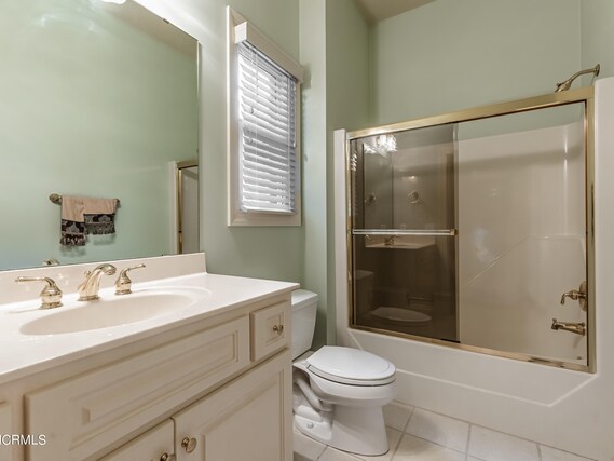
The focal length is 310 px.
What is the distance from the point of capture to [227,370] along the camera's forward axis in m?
0.82

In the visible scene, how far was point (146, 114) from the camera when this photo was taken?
122cm

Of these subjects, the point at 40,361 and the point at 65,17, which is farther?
the point at 65,17

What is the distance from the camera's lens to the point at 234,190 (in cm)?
155

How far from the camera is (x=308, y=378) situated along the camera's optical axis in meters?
1.65

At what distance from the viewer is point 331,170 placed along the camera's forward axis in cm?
213

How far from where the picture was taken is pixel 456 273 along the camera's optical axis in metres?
2.29

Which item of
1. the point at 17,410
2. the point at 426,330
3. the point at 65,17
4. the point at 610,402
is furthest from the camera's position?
the point at 426,330

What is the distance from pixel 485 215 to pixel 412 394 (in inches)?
53.2

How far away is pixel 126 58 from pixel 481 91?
7.82 ft

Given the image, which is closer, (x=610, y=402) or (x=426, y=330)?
(x=610, y=402)

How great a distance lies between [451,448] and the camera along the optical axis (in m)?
1.49

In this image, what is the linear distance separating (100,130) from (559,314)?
265cm

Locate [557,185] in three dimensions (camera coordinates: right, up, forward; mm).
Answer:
(1638, 298, 2090)

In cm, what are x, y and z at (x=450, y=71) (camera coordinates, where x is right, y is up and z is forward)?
(113, 125, 248)

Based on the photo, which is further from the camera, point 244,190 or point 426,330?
point 426,330

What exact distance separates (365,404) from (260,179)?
1.23m

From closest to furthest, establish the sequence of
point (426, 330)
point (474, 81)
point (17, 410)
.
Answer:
1. point (17, 410)
2. point (426, 330)
3. point (474, 81)

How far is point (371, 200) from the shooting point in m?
2.21

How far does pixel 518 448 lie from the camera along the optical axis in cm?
151

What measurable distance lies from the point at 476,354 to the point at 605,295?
630mm

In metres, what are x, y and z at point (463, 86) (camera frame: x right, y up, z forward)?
(1.21, 1.11, 2.44)

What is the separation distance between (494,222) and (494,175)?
1.14 feet
